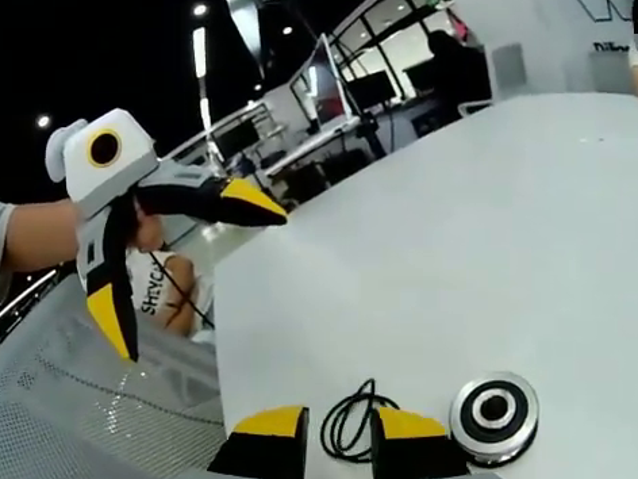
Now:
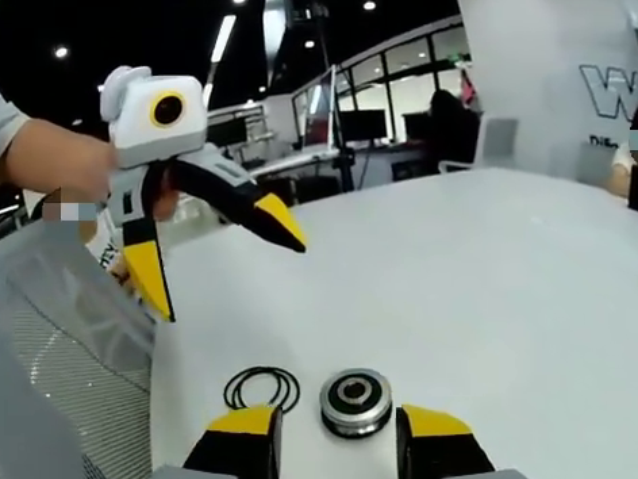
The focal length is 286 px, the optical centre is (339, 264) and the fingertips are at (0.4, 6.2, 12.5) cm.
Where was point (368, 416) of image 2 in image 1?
[514, 439]
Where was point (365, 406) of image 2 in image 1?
[509, 430]
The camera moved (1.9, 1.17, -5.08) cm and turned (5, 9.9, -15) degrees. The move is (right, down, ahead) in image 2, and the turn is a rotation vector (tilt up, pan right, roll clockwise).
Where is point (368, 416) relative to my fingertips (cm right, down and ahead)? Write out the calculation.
Match in image 1: (514, 439)
Lens distortion: too large to triangulate
Depth by eye ≈ 13.8 cm
Right of the camera ≈ 1.5 cm
Down from the camera ≈ 8.2 cm
From the fingertips = (right, down, depth) − fingertips = (1.5, 8.2, 13.8) − (0.4, 6.2, 12.5) = (1.1, 2.0, 1.3) cm
Between the fingers? no
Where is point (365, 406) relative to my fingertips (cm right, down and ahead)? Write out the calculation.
Match in image 1: (509, 430)
Lens distortion: too large to triangulate
Depth by eye ≈ 14.3 cm
Right of the camera ≈ 1.4 cm
Down from the camera ≈ 7.8 cm
From the fingertips = (right, down, depth) − fingertips = (1.4, 7.8, 14.3) − (0.4, 6.2, 12.5) = (1.0, 1.6, 1.8) cm
Between the fingers? no
